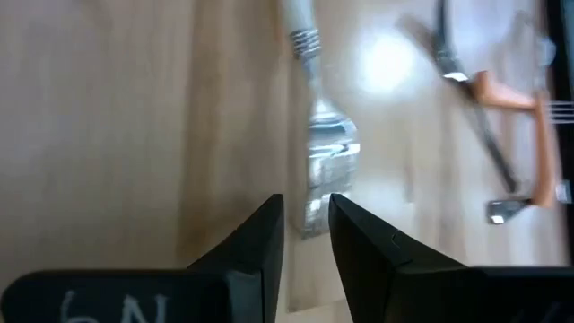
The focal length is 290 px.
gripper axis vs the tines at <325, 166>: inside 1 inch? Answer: yes
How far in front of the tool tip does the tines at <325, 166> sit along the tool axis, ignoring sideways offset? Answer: 19 millimetres forward.
